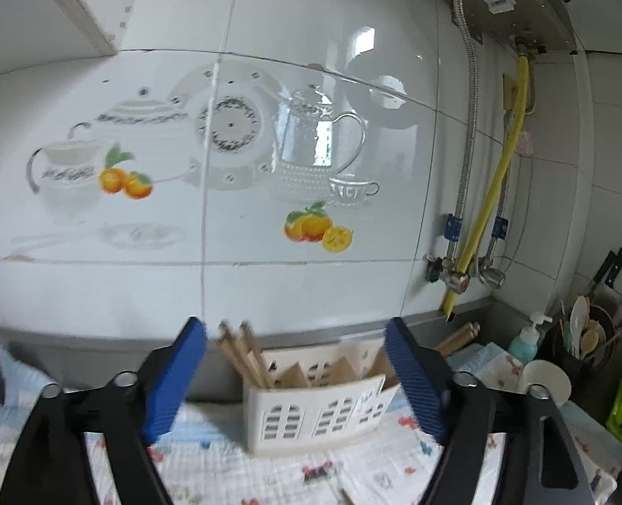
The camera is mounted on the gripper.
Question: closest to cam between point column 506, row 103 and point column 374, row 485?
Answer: Point column 374, row 485

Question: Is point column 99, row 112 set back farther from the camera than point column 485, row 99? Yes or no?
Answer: No

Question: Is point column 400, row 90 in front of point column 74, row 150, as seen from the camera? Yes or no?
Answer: No

